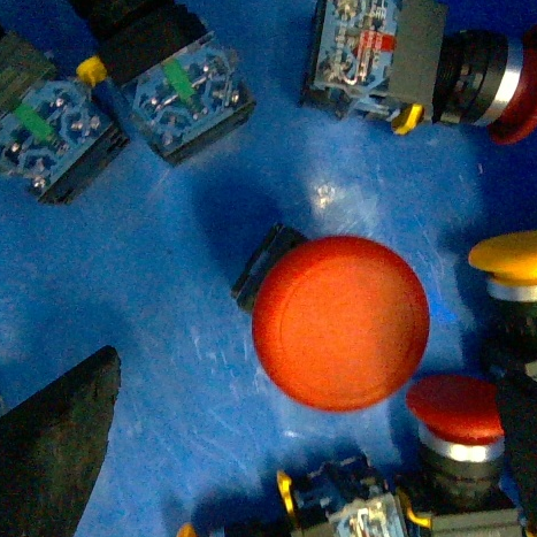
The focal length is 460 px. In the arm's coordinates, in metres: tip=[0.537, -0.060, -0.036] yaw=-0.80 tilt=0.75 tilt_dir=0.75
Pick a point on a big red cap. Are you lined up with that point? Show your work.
Big red cap: pixel (340, 322)
Where the gripper would land, going straight down: (305, 368)
Error right in the image ~ 0.006 m
Error up in the image ~ 0.009 m
Image right, in the arm's axes = (cos(yaw), sin(yaw)) = (cos(-0.80), sin(-0.80)) = (0.697, -0.717)
Image up, in the arm's axes = (-sin(yaw), cos(yaw)) = (0.717, 0.697)
Move = error right * image right + error up * image up = 0.006 * (0.697, -0.717) + 0.009 * (0.717, 0.697) = (0.011, 0.002) m
Goal = tip + move = (0.537, -0.060) + (0.011, 0.002) = (0.548, -0.058) m
Distance to move = sqrt(0.011**2 + 0.002**2) = 0.011 m
Lined up (within 0.02 m)? 0.011 < 0.02, so yes
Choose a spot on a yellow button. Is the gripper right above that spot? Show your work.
Yellow button: pixel (534, 257)
Where the gripper would land, going straight down: (305, 368)
Error right in the image ~ 0.077 m
Error up in the image ~ 0.036 m
Image right, in the arm's axes = (cos(yaw), sin(yaw)) = (cos(-0.80), sin(-0.80)) = (0.697, -0.717)
Image up, in the arm's axes = (-sin(yaw), cos(yaw)) = (0.717, 0.697)
Move = error right * image right + error up * image up = 0.077 * (0.697, -0.717) + 0.036 * (0.717, 0.697) = (0.079, -0.030) m
Goal = tip + move = (0.537, -0.060) + (0.079, -0.030) = (0.616, -0.090) m
Distance to move = sqrt(0.079**2 + (-0.030)**2) = 0.085 m
Lined up (within 0.02 m)? 0.085 >= 0.02, so no
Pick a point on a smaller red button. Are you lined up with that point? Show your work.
Smaller red button: pixel (454, 407)
Where the gripper would land, going straight down: (305, 368)
Error right in the image ~ 0.057 m
Error up in the image ~ -0.011 m
Image right, in the arm's axes = (cos(yaw), sin(yaw)) = (cos(-0.80), sin(-0.80)) = (0.697, -0.717)
Image up, in the arm's axes = (-sin(yaw), cos(yaw)) = (0.717, 0.697)
Move = error right * image right + error up * image up = 0.057 * (0.697, -0.717) + (-0.011) * (0.717, 0.697) = (0.032, -0.049) m
Goal = tip + move = (0.537, -0.060) + (0.032, -0.049) = (0.569, -0.109) m
Distance to move = sqrt(0.032**2 + (-0.049)**2) = 0.059 m
Lined up (within 0.02 m)? 0.059 >= 0.02, so no
